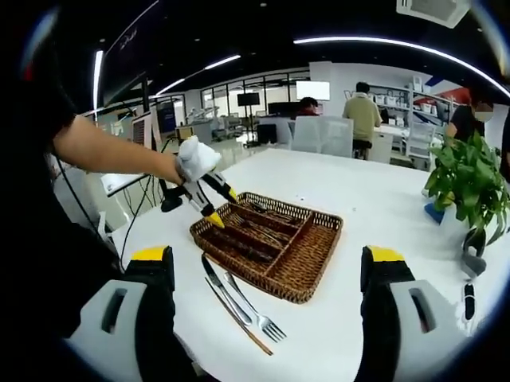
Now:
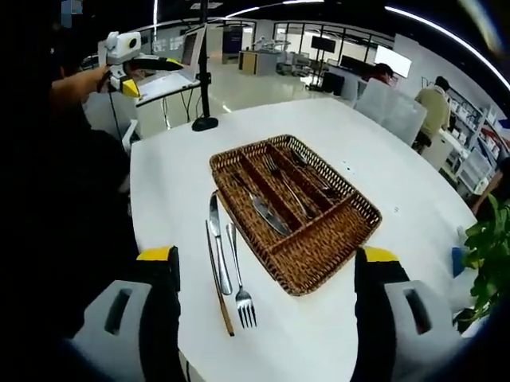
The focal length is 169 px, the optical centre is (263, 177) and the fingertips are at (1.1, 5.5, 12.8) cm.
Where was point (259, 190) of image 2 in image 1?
[237, 241]
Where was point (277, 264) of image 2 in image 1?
[277, 283]
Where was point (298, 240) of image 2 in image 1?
[284, 263]
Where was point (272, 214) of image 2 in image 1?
[255, 253]
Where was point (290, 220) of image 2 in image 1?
[271, 252]
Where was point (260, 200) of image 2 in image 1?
[242, 248]
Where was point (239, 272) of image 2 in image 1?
[250, 303]
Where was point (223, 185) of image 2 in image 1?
[209, 245]
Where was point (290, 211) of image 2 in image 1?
[268, 244]
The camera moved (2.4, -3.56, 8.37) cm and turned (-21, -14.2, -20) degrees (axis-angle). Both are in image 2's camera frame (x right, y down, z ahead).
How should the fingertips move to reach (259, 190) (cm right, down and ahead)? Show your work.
Same point in image 1: (237, 241)
Lens distortion: too large to triangulate
Depth ≈ 38.8 cm
Right of the camera = (x − centre x) × depth / focal length = (259 − 263) × 38.8 / 169 = -0.9 cm
Down from the camera = (y − centre y) × depth / focal length = (190 − 177) × 38.8 / 169 = 3.0 cm
Offset = (right, down, depth) − fingertips = (-0.9, 3.0, 38.8) − (1.1, 5.5, 12.8) = (-2.0, -2.5, 26.0) cm
If I closed now, would that point be between the fingertips? no
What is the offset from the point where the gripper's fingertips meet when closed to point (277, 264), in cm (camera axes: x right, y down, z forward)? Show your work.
Same point in image 1: (277, 283)
Lens distortion: too large to triangulate
Depth ≈ 22.9 cm
Right of the camera ≈ 2.1 cm
Down from the camera ≈ 13.1 cm
Offset = (right, down, depth) − fingertips = (2.1, 13.1, 22.9) − (1.1, 5.5, 12.8) = (1.0, 7.6, 10.1) cm
If I closed now, would that point be between the fingertips? no
